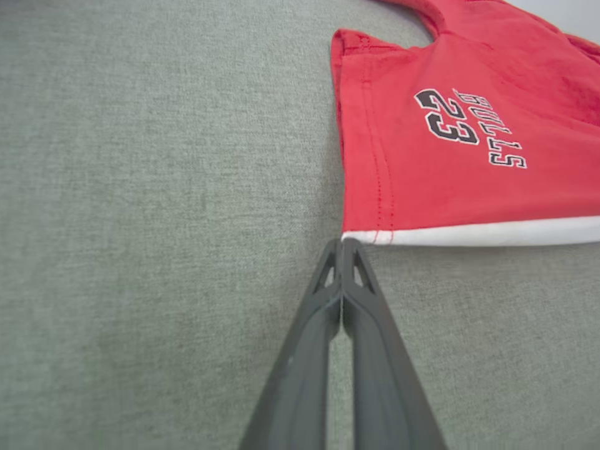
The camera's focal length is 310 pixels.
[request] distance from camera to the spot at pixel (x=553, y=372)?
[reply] 12.8 cm
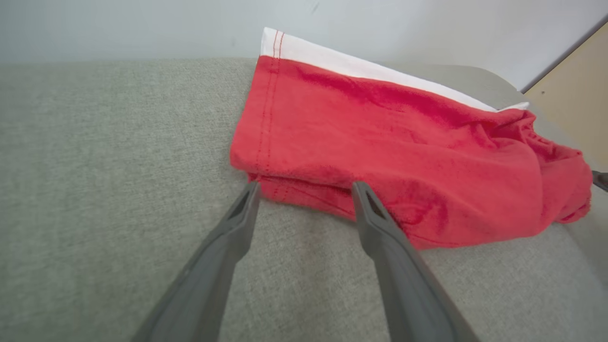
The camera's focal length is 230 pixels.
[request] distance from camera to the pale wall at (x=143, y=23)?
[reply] 26.6 cm
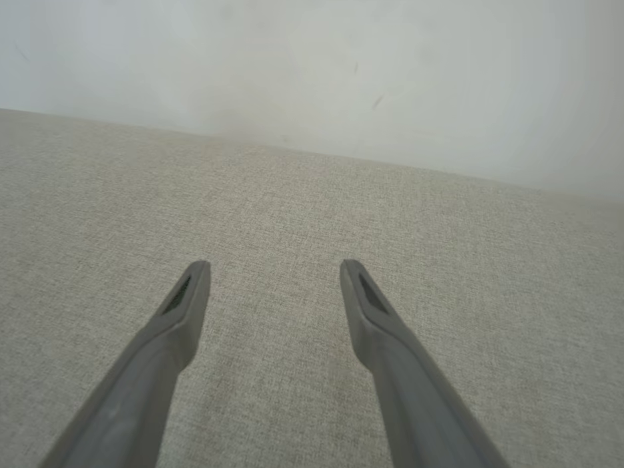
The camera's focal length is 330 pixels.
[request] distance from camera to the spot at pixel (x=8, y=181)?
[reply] 22.7 cm
